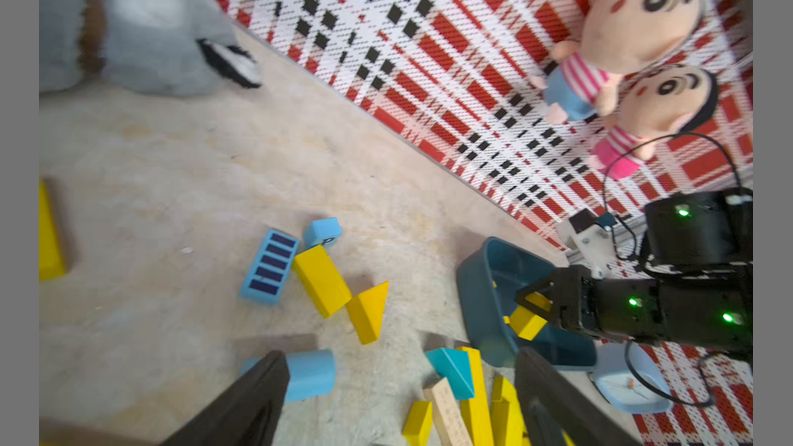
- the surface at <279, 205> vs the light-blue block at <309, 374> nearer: The light-blue block at <309, 374>
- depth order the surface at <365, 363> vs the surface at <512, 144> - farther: The surface at <512, 144>
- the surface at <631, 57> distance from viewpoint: 30.9 centimeters
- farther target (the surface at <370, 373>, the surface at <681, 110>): The surface at <681, 110>
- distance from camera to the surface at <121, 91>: 22.3 centimeters
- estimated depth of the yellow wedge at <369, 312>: 23.3 centimeters
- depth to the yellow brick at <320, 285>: 23.1 centimeters
